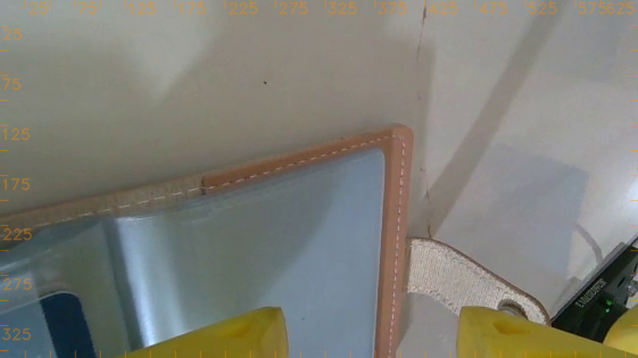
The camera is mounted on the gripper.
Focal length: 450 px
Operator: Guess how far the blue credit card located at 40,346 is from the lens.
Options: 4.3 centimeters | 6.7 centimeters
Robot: 6.7 centimeters
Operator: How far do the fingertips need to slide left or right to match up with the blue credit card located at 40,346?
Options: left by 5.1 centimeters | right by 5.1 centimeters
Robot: left by 5.1 centimeters
